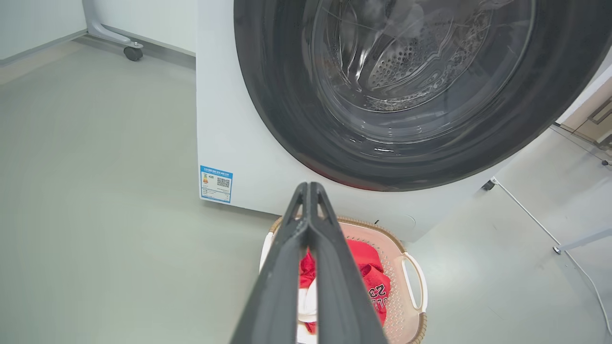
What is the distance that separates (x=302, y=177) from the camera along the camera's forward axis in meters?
0.485

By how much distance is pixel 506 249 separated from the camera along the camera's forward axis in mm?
901

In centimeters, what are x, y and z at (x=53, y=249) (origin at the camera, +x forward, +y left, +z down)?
(41.1, 47.4, 12.7)

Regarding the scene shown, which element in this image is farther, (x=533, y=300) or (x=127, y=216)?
(x=533, y=300)

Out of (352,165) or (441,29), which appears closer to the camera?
(441,29)

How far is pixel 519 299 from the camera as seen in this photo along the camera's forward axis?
736mm

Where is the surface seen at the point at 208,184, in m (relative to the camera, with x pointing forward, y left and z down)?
(0.517, 0.217, 0.004)

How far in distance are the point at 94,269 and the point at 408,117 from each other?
0.638 meters

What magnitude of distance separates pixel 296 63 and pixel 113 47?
1061 mm

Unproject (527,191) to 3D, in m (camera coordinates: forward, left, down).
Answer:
(1.320, -1.287, 0.054)

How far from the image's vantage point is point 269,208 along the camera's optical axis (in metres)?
0.570

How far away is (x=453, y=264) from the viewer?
747 mm

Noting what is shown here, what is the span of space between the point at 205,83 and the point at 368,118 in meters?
0.272

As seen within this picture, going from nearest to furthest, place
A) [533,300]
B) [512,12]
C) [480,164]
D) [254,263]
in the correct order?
[512,12] → [480,164] → [254,263] → [533,300]

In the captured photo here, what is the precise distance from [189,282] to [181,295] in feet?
0.085

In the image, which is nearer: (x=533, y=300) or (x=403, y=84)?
(x=403, y=84)

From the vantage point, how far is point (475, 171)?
17.21 inches

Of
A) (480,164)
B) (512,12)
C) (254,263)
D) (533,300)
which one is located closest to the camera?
(512,12)

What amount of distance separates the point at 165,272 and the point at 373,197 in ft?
1.517

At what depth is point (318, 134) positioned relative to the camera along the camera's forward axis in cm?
39.3

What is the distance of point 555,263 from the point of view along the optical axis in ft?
3.163

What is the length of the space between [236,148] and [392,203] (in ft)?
1.210

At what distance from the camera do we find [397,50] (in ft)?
1.135
